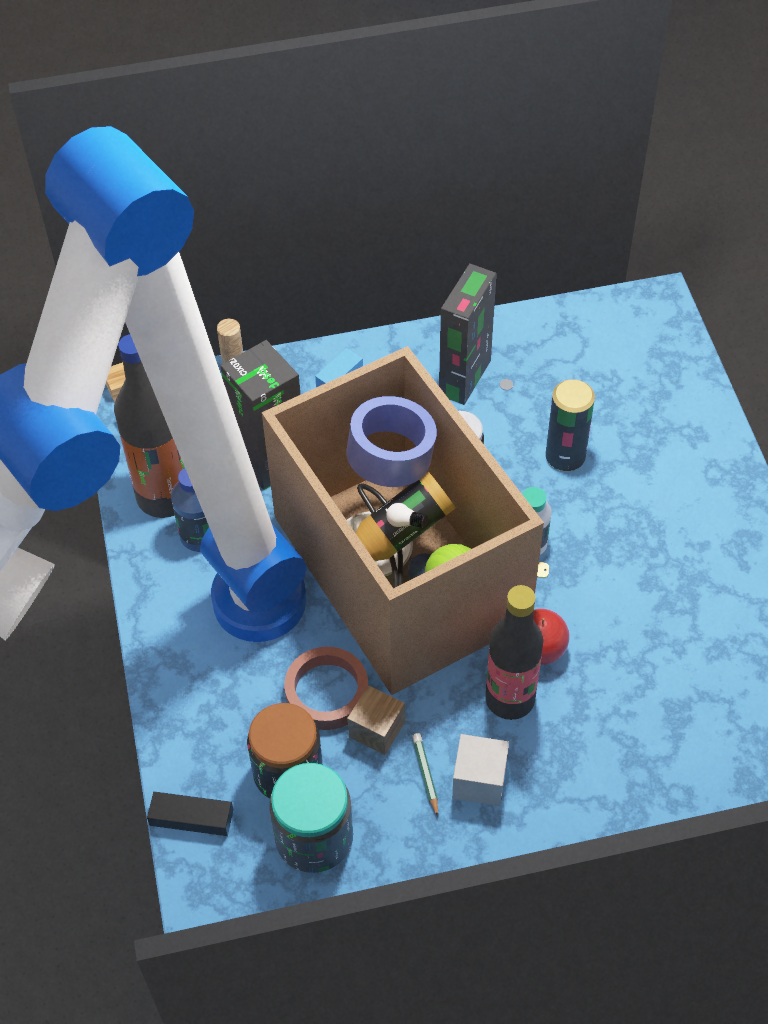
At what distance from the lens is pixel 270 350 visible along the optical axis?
197.2cm

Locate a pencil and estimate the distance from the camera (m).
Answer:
[425,771], 1.845 m

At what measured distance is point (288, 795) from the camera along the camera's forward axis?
1721 mm

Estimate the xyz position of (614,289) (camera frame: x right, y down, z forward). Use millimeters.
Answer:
(329, -317, 2274)

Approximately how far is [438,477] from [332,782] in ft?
1.495

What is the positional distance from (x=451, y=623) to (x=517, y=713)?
0.137 m

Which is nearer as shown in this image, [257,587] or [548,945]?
[548,945]

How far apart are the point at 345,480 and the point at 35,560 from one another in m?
0.568

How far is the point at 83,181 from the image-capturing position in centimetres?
131.7

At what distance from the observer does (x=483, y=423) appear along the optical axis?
2.142 m

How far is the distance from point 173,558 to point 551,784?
0.558 metres

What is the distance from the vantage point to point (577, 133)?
7.588ft

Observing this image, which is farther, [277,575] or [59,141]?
[59,141]

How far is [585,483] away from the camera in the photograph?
2084 millimetres

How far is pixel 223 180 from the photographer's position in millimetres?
2235

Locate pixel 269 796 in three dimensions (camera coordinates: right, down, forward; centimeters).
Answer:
(-13.1, 32.6, 182.8)

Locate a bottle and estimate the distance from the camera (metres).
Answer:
[145, 437], 1.920 metres

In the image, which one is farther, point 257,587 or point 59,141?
point 59,141

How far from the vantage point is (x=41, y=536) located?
120.64 inches
